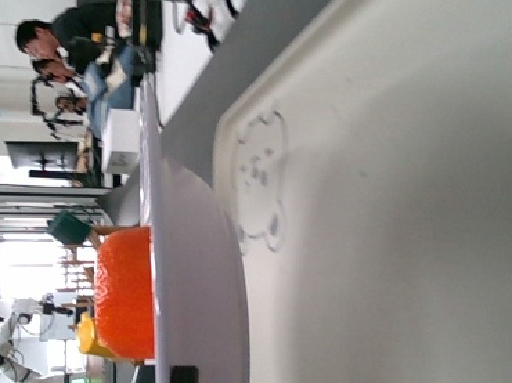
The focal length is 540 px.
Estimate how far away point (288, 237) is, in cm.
32.8
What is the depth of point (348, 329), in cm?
25.4
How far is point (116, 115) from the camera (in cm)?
115.7
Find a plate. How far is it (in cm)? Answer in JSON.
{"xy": [209, 284], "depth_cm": 17.5}
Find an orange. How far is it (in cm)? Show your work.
Location: (125, 292)
Edge pixels: (124, 228), (124, 357)
Span in the image = 357 - 228 = 129 px
Real span ≈ 5.7 cm
Depth = focal length × real span / span in the image = 540 × 5.7 / 129 = 23.9 cm
